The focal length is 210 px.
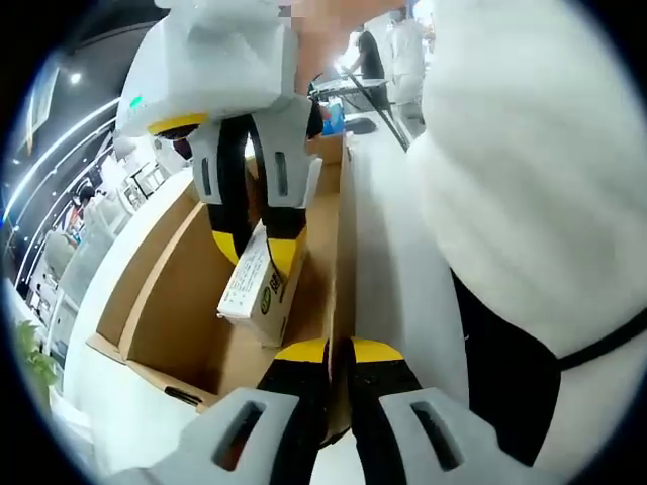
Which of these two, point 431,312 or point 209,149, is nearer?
point 209,149

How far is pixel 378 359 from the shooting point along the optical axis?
84 mm

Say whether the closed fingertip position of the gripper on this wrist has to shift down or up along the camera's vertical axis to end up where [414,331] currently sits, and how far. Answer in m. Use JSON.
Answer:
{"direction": "down", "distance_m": 0.021}

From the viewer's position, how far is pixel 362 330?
0.17m

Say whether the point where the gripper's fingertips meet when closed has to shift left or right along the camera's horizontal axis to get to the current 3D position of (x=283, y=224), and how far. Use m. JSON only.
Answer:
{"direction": "left", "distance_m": 0.030}

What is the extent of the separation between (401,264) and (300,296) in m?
0.11

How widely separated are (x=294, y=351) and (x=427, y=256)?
0.17 metres

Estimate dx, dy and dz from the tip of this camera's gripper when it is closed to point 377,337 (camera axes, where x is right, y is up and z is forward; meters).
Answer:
(0.038, -0.026, 0.043)

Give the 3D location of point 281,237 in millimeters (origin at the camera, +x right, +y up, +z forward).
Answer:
(-35, 6, 136)

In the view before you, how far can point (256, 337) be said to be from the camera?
0.499ft

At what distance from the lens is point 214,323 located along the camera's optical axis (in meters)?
0.20

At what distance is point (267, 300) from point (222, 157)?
4.07 inches

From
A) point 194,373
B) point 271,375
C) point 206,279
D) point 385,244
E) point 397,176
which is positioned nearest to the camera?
point 271,375

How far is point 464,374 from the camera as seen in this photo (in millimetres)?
125

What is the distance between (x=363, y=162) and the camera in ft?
1.23

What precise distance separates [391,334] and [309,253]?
12.7 cm

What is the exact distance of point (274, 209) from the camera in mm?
126

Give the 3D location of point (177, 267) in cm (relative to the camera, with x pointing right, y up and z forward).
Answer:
(-14.5, -1.8, 15.8)

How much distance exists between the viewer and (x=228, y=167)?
4.94 inches

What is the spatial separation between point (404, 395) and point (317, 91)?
2.876ft

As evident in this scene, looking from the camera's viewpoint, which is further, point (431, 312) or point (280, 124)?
point (431, 312)

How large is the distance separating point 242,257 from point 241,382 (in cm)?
11.5

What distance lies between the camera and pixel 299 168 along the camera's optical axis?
0.362ft

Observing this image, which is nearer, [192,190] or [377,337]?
[377,337]

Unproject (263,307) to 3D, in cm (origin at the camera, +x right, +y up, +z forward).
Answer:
(-5.0, -4.2, 13.9)

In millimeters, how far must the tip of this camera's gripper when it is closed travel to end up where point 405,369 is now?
60

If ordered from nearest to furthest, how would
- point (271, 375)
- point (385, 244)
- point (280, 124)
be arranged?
point (271, 375), point (280, 124), point (385, 244)
